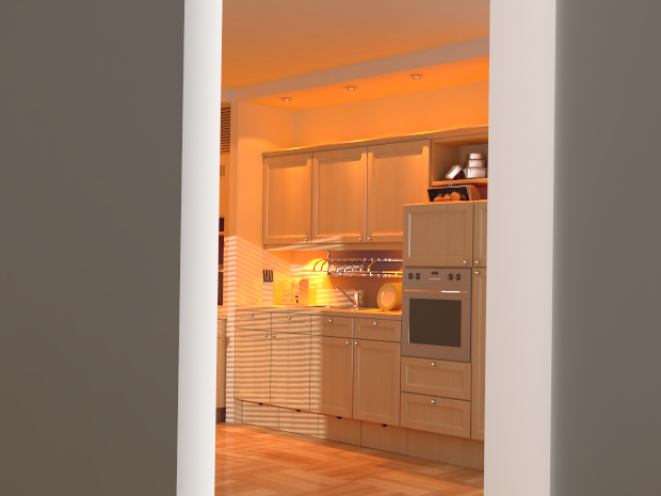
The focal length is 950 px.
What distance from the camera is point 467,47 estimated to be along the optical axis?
5989 millimetres

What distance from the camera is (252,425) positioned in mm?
7577

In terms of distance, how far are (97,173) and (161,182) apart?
277mm

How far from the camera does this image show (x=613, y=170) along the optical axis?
3.12 metres

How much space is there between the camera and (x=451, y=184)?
249 inches

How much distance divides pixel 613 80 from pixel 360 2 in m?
2.29

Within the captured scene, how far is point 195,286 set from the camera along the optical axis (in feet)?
6.78

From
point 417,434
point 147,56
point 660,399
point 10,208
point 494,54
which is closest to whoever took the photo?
point 147,56

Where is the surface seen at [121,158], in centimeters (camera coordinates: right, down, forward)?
(-49, -21, 222)

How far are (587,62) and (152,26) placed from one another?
4.94 feet

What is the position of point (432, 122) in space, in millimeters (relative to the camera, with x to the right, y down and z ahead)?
(752, -928, 6968)

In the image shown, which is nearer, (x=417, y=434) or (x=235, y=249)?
(x=417, y=434)

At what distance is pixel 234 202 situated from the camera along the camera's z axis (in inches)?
303

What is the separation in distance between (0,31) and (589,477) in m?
2.24

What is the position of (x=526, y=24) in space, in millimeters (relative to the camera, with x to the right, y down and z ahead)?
(615, -704, 2963)

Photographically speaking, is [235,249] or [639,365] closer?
[639,365]

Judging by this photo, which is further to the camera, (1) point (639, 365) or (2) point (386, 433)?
(2) point (386, 433)

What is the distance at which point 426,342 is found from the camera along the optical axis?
20.3 feet

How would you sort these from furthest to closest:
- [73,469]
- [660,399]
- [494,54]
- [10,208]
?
1. [660,399]
2. [494,54]
3. [10,208]
4. [73,469]

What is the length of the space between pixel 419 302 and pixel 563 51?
11.3 feet

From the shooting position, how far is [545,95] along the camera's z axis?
290 cm

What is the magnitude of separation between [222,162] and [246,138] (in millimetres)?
294

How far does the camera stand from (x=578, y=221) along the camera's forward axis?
117 inches
